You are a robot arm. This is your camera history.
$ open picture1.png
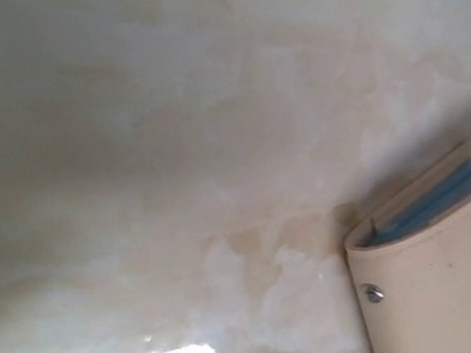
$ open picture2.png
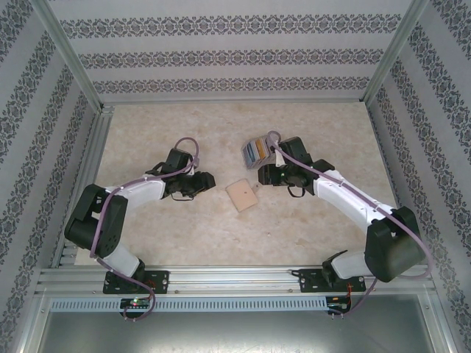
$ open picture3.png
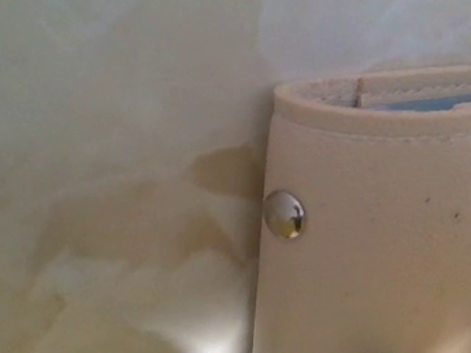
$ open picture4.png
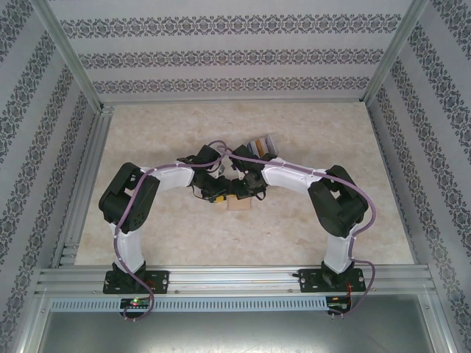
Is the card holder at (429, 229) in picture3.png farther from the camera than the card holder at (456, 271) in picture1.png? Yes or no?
No

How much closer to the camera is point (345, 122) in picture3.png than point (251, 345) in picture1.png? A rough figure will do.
3in

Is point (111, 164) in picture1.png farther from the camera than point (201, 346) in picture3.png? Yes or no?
Yes

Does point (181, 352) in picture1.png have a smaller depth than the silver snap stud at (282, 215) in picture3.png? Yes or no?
No

